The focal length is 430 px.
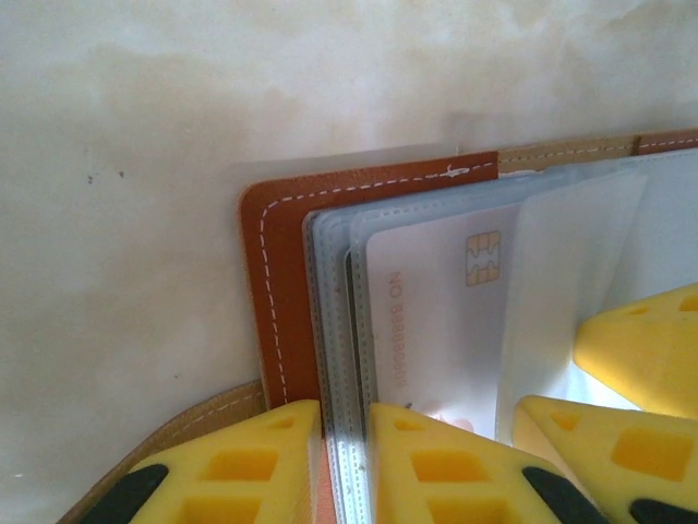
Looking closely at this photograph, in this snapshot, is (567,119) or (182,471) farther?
(567,119)

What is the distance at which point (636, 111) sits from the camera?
4.49 inches

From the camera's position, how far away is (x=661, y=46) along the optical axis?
11.1cm

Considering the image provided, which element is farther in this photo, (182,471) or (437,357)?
(437,357)

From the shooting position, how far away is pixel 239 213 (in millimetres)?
78

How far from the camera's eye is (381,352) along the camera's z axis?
91mm

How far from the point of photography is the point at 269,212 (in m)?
0.08

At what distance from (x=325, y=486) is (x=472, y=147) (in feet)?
0.28

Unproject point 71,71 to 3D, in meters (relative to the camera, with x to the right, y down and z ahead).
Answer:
(-0.040, -0.029, 0.063)

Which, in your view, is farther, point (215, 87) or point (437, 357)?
point (437, 357)

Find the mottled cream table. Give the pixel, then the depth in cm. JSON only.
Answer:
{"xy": [130, 165], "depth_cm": 7.0}

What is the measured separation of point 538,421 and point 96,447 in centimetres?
8.6

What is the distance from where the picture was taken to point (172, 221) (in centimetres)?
7.5

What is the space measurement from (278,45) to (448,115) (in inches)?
1.52

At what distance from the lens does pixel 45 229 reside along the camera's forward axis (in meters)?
0.07

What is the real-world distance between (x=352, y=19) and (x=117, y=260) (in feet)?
0.20

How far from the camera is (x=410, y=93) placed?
86 millimetres

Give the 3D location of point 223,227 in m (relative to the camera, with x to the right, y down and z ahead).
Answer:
(-0.022, -0.007, 0.079)
